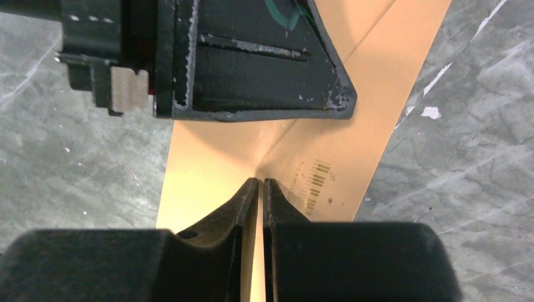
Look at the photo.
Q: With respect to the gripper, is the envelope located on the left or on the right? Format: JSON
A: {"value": "right"}
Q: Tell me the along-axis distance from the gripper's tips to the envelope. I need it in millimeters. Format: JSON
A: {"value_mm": 9}
